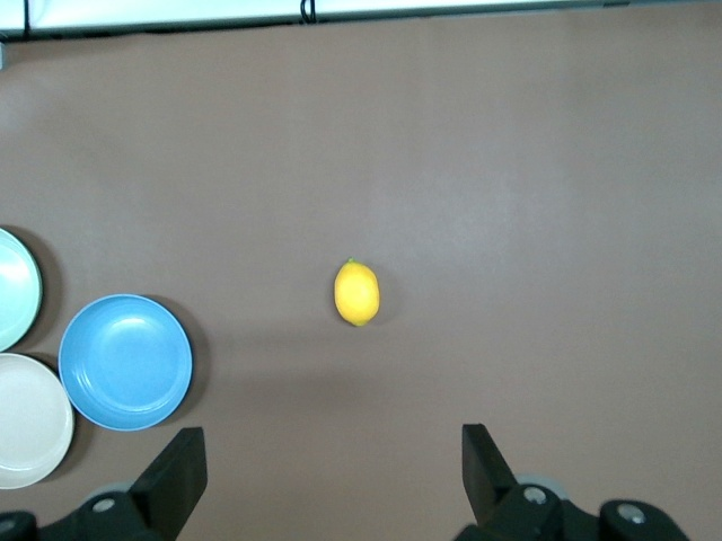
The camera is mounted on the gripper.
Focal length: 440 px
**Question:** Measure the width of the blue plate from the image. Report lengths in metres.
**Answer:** 0.193 meters

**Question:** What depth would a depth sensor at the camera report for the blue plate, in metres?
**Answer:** 0.641 meters

